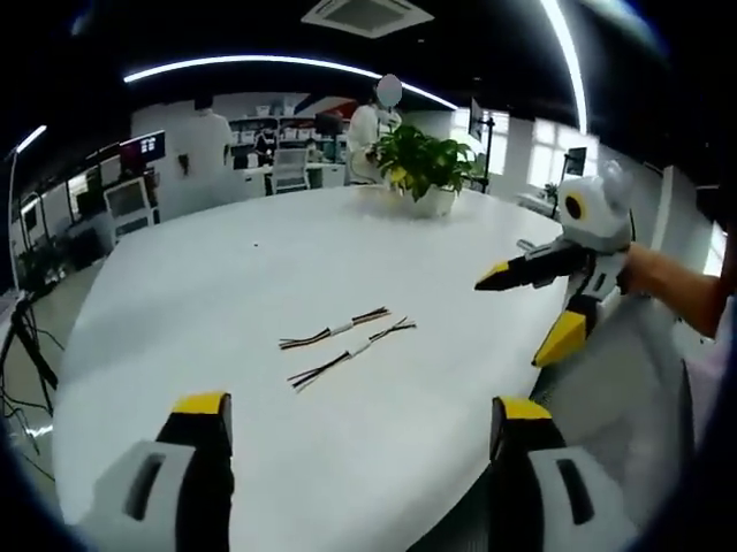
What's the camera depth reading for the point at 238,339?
28.2cm.
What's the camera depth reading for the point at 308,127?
524.4cm.
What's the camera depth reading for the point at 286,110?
485.4cm.
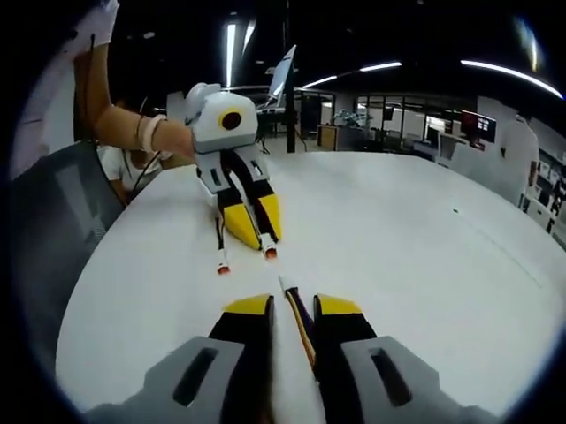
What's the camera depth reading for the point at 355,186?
34.4cm.
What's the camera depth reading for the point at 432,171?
54.3cm.
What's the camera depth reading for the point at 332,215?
24.2cm.
